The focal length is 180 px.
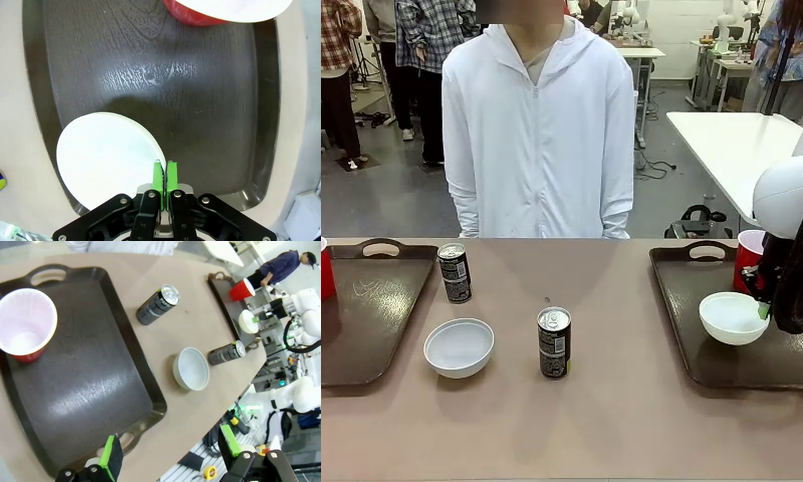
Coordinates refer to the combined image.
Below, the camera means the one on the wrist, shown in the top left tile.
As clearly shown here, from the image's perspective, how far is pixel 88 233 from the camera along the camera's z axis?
7.2 centimetres

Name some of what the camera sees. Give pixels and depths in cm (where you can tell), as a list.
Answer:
- red cup [201, 18]
- white bowl [105, 154]: 15.4 cm

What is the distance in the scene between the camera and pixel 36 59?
17.3cm

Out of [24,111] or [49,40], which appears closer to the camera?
[49,40]

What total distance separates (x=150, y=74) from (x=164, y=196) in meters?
0.127

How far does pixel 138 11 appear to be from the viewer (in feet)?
0.542

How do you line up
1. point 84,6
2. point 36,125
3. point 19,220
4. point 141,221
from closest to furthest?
point 141,221 → point 84,6 → point 36,125 → point 19,220

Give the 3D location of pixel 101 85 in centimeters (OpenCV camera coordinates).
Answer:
(-6.7, -4.5, 19.4)

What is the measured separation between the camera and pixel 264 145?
20.3 centimetres

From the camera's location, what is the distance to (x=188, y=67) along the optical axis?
0.608 feet

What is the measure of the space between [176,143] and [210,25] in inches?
5.57

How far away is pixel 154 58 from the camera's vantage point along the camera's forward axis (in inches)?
7.21

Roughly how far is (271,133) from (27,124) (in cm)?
33.3

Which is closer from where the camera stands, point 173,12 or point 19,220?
point 173,12

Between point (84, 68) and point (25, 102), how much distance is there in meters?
0.113

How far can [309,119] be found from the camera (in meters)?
1.125

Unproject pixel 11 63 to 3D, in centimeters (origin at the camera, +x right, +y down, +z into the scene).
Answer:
(-21.7, -8.9, 18.8)

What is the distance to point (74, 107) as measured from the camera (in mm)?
204
